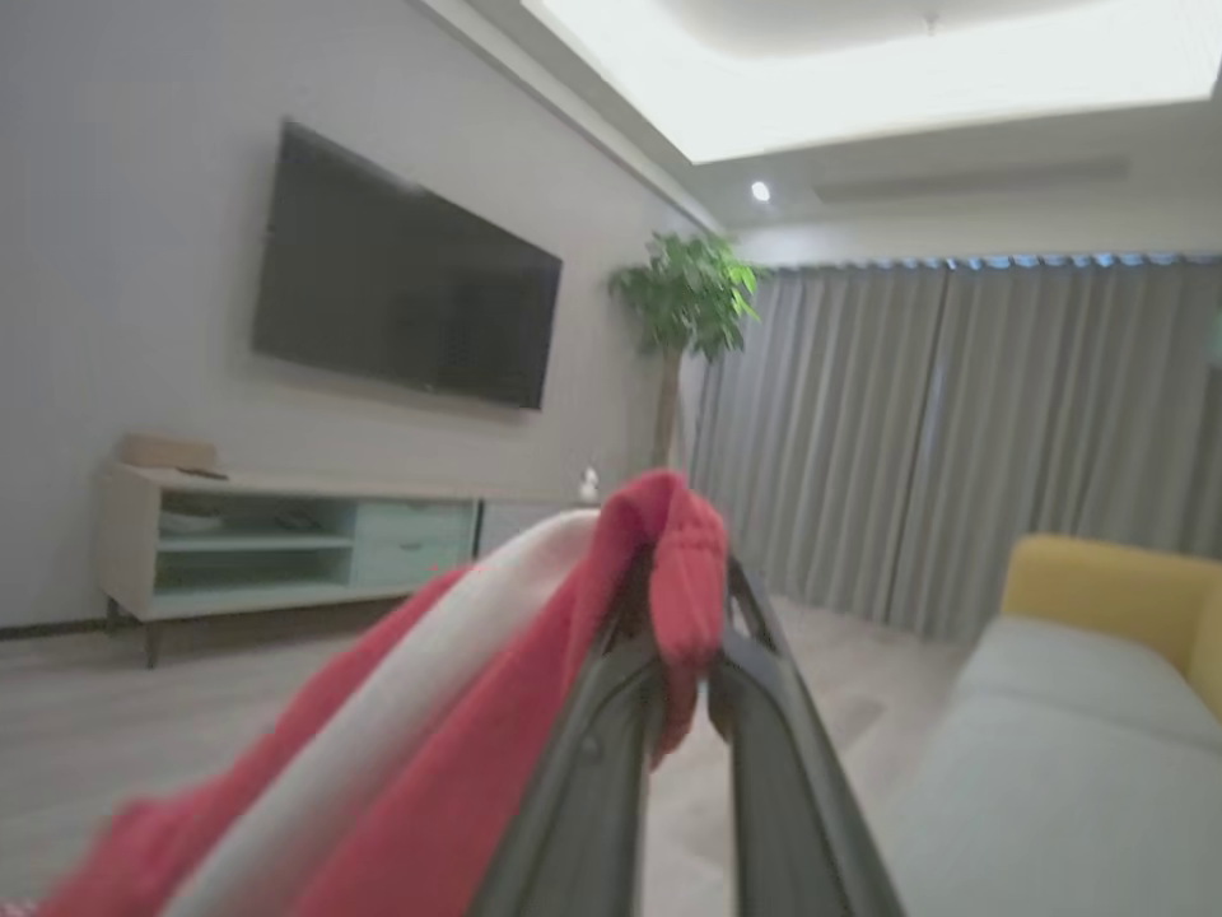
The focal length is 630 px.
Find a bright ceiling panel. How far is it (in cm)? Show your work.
Pixel: (887, 61)
Endpoints: (605, 82), (1216, 82)
Size in pixels = 1216 − 605 = 611 px
True size ≈ 225.7 cm
Distance = focal length × true size / size in pixels = 630 × 225.7 / 611 = 232.7 cm
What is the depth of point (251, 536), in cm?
181.1
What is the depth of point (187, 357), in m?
1.808
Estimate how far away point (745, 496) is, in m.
4.064
